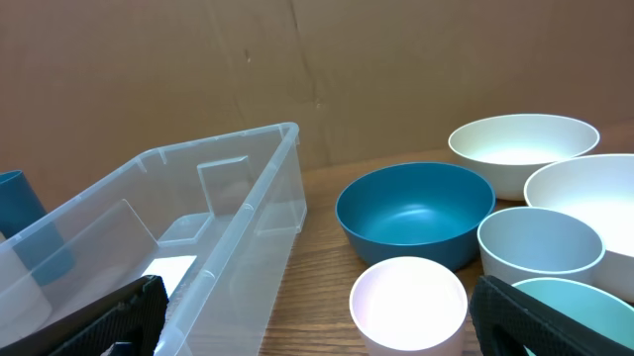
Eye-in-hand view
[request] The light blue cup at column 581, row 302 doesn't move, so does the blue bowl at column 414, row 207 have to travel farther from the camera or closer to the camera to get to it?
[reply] Closer.
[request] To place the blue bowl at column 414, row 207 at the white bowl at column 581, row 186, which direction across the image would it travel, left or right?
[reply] Right.
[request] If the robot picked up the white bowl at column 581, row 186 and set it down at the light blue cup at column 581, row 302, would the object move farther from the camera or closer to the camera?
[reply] Closer.
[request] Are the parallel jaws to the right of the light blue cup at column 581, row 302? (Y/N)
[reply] N.
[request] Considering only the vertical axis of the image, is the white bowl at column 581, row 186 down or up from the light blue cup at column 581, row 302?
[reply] Up.
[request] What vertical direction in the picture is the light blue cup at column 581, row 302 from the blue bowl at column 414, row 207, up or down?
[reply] Down.
